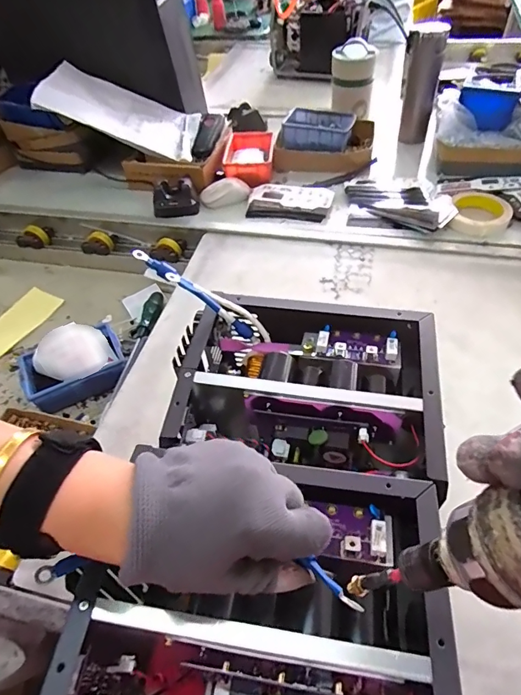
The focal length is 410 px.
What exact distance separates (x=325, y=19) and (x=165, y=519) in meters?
1.423

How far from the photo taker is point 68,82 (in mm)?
818

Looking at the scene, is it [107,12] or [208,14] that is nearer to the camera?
[107,12]

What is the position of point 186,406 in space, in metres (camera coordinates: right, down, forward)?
(-0.066, 0.053, 0.371)

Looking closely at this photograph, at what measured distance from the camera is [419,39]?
2.728ft

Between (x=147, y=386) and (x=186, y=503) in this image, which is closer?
(x=186, y=503)

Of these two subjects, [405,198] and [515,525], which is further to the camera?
[405,198]

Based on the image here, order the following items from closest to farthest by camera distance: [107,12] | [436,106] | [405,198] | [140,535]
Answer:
[140,535], [405,198], [436,106], [107,12]

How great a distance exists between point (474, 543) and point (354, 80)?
104.5cm

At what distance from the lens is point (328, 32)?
1196 mm

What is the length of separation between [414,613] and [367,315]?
0.255 meters

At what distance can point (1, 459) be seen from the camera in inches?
8.29

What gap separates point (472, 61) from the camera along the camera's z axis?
134.2cm

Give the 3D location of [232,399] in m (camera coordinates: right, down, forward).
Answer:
(-0.029, 0.055, 0.436)

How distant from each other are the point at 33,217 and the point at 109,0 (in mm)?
548

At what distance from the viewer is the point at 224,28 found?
1.591 m

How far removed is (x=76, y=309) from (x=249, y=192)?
15.69 inches

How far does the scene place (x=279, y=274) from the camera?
687 millimetres

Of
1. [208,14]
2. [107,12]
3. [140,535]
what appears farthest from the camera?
[208,14]

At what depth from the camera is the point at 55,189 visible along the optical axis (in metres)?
0.925

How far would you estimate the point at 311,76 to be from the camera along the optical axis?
113.3 centimetres

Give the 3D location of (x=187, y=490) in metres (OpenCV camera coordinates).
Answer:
(-0.037, 0.073, 0.210)

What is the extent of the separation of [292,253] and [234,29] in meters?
1.342
